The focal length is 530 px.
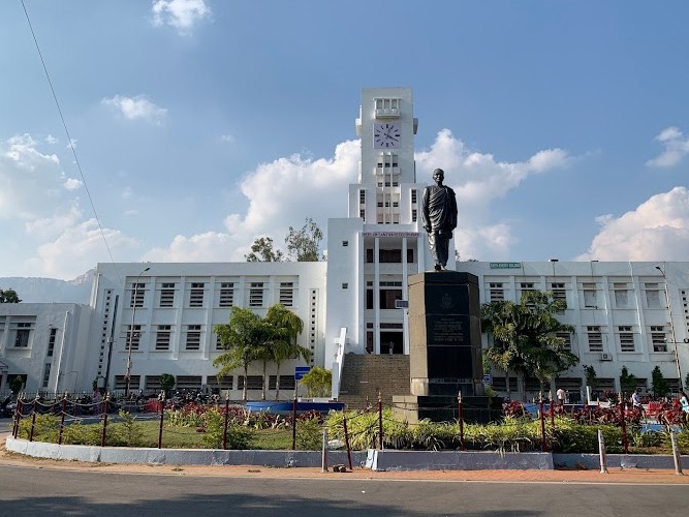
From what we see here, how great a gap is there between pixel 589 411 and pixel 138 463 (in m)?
10.5

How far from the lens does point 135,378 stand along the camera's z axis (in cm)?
3653

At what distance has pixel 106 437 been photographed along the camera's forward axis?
1176cm

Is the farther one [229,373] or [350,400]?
[229,373]

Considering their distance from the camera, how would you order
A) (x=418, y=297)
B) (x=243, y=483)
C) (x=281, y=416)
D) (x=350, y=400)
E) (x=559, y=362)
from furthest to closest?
(x=559, y=362) > (x=350, y=400) > (x=281, y=416) > (x=418, y=297) > (x=243, y=483)

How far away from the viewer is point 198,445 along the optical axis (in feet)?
37.6

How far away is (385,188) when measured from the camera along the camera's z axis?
40395 mm

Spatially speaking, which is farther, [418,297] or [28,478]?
[418,297]

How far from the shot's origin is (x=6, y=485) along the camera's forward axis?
8.30 metres

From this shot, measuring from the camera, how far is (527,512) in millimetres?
6409

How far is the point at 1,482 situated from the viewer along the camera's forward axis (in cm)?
861

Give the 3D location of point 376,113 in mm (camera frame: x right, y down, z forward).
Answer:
(2557, -11543, 42217)

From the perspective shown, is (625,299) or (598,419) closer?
(598,419)

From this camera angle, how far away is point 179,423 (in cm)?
1780

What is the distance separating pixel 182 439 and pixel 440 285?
7.23 m

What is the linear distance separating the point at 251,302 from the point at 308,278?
4412 mm

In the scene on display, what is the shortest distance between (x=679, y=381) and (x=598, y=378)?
5024mm

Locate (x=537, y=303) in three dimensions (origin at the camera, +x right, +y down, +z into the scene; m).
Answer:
(12.41, 2.89, 33.91)

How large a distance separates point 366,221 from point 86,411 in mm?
22816

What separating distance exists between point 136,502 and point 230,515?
1.55 meters

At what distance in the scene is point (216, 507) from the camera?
676cm

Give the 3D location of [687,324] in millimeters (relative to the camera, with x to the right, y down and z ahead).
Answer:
(23148, 4427, 35504)

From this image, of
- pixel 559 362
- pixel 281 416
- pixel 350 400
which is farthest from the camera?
pixel 559 362
